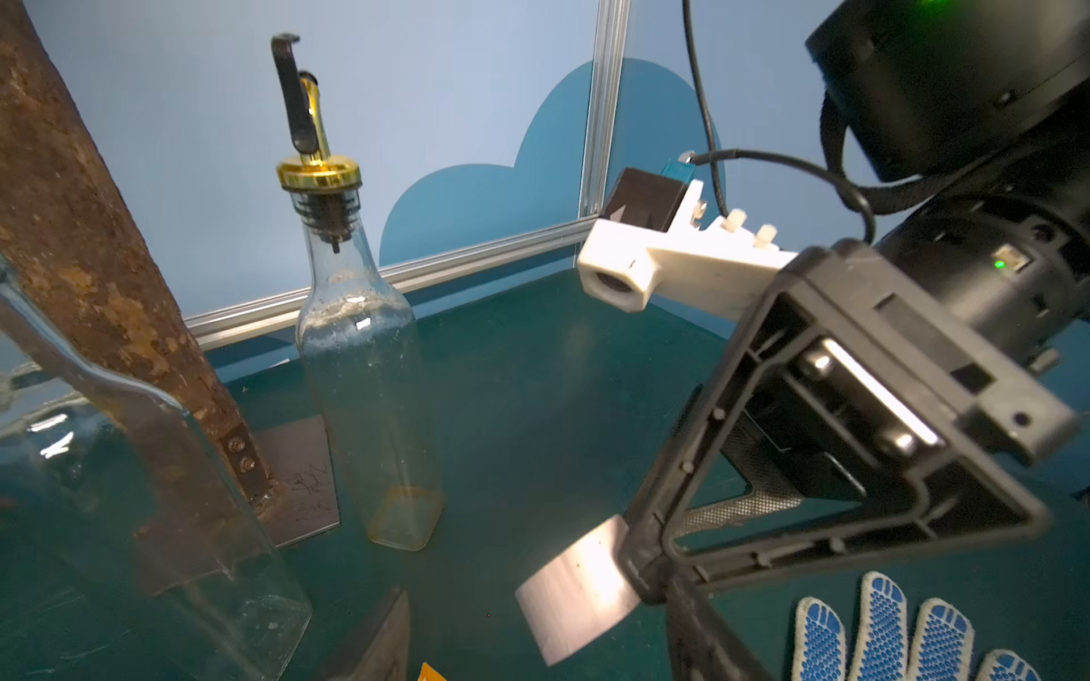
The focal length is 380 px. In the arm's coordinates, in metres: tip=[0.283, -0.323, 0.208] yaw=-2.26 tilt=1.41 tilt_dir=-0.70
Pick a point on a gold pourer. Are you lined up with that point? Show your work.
Gold pourer: pixel (321, 175)
Where the gripper would land if lowered straight down: (534, 612)
Gap right in the image ~ -0.099 m
Gap up in the image ~ 0.136 m
Image right, in the arm's axes = (cos(yaw), sin(yaw)) = (cos(-2.26), sin(-2.26)) = (-0.636, -0.772)
Image up, in the arm's axes = (-sin(yaw), cos(yaw)) = (0.772, -0.636)
Move = gap right * image right + gap up * image up = -0.099 * (-0.636, -0.772) + 0.136 * (0.772, -0.636) = (0.168, -0.010) m
Target = tip + move = (0.283, -0.323) + (0.168, -0.010) = (0.451, -0.333) m
Distance to move = sqrt(0.168**2 + (-0.010)**2) = 0.168 m
Lined up (within 0.02 m)? 0.168 >= 0.02, so no
